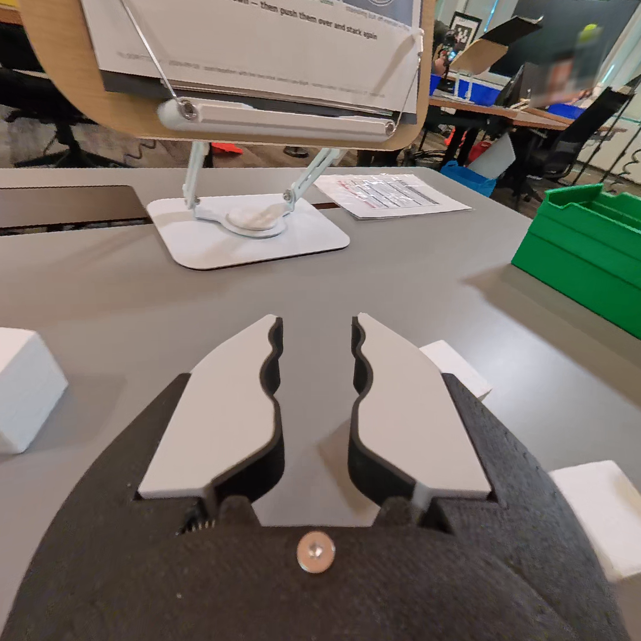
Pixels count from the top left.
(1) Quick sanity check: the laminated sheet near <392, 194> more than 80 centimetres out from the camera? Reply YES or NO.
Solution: NO
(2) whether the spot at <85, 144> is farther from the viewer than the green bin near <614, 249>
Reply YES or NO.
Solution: YES
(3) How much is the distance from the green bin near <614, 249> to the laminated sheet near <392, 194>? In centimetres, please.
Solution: 35.4 centimetres
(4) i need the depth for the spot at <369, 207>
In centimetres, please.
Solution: 54.4 centimetres
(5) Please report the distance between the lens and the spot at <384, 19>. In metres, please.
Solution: 0.297 metres
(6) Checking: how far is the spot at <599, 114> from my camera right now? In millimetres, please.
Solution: 2538 millimetres
